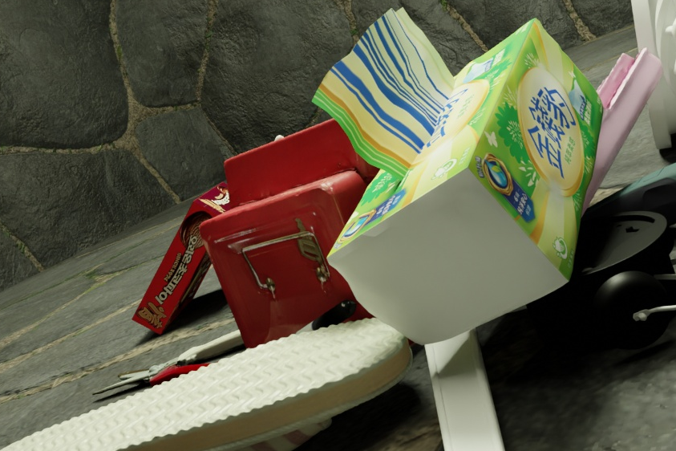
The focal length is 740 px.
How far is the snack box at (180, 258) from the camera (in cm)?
86.0
